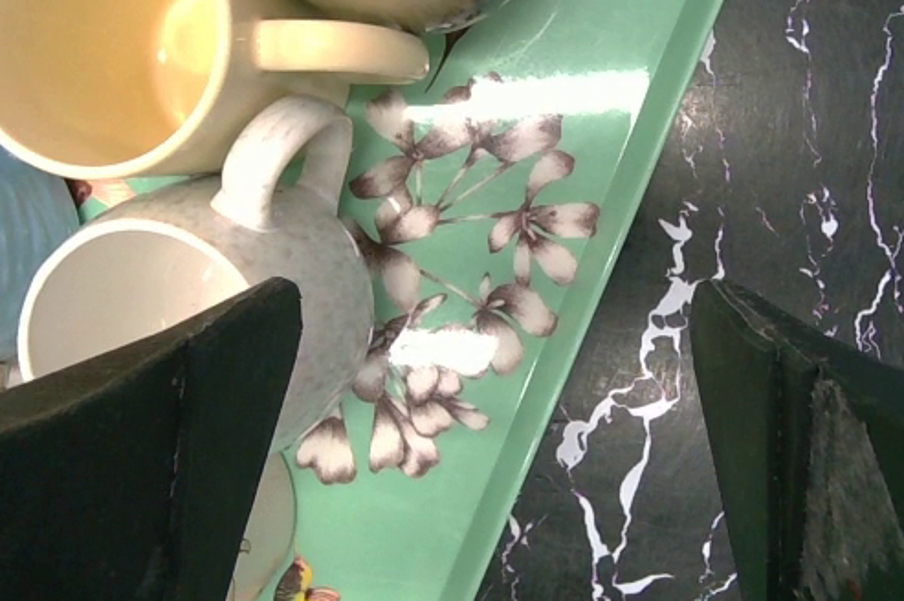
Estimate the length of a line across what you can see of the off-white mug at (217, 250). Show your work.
Actual size ≈ 8.6 cm
Edges: (99, 216), (370, 296)
Size in pixels = √((370 − 99)² + (296 − 216)²) = 283 px
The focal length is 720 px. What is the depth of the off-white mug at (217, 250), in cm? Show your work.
Distance from the camera = focal length × actual size / size in pixels = 720 × 8.6 / 283 = 21.9 cm
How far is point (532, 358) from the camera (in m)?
0.283
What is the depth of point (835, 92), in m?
0.268
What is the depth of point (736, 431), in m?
0.120
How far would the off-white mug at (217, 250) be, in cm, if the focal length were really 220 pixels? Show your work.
Distance from the camera = focal length × actual size / size in pixels = 220 × 8.6 / 283 = 6.7 cm
